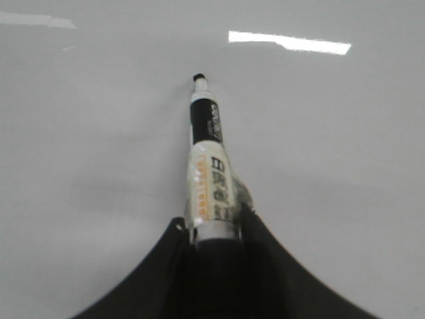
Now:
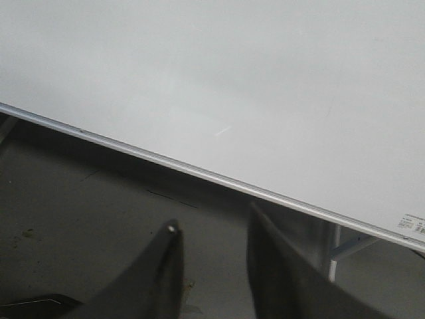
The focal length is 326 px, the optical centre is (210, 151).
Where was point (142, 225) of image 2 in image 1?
out of view
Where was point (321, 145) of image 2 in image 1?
out of view
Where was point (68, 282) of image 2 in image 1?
out of view
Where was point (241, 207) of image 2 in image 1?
out of view
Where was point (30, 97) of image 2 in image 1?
out of view
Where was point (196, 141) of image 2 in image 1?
out of view
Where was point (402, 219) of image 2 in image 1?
out of view
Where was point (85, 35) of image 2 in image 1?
out of view
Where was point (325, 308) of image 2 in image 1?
on the gripper
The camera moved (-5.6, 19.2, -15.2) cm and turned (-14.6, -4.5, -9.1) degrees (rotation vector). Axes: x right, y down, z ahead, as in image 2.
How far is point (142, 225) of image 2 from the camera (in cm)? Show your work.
In image 1: out of view, so can't triangulate
Depth ≈ 114.0 cm
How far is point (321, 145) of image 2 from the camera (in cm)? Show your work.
In image 1: out of view, so can't triangulate
Depth ≈ 44.2 cm
